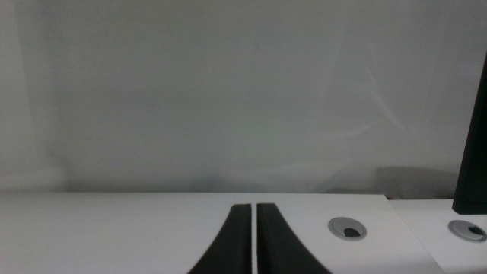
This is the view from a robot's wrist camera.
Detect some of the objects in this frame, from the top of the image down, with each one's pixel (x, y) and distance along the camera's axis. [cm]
gray cable grommet: [343, 227]; 53.0 cm
gray cable grommet: [466, 230]; 55.3 cm

